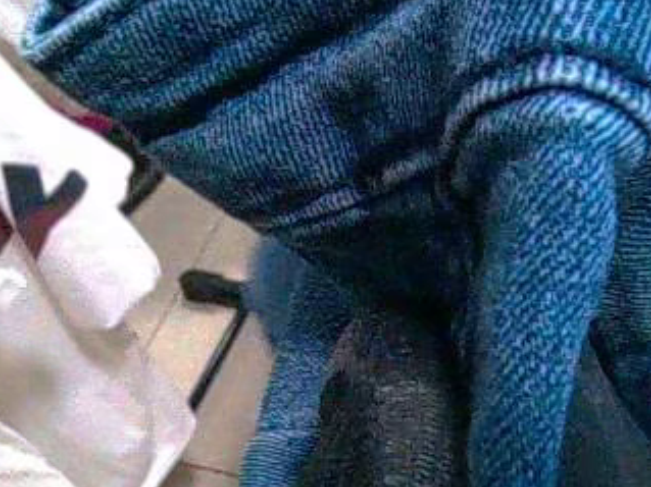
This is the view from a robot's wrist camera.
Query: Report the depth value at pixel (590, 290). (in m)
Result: 0.059
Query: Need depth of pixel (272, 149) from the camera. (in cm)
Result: 8.1
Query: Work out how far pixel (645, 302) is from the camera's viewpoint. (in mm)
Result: 91
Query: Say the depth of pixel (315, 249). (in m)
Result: 0.088
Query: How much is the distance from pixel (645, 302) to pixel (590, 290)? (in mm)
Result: 37
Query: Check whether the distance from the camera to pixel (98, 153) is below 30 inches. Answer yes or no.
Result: Yes.
